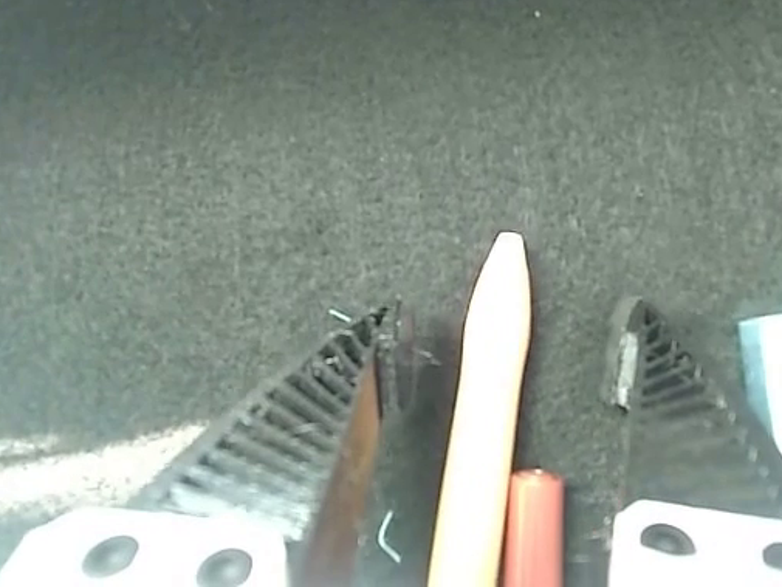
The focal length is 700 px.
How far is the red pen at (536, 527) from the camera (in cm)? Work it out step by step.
Real span ≈ 1.0 cm
Opposite edges: (506, 527), (562, 528)
Span in pixels = √((562 - 506)² + (528 - 527)²) = 56 px
Distance from the camera = focal length · real span / span in pixels = 700 · 1.0 / 56 = 12.5 cm
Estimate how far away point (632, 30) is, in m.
0.153
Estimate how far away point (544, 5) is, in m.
0.158
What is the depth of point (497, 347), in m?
0.131
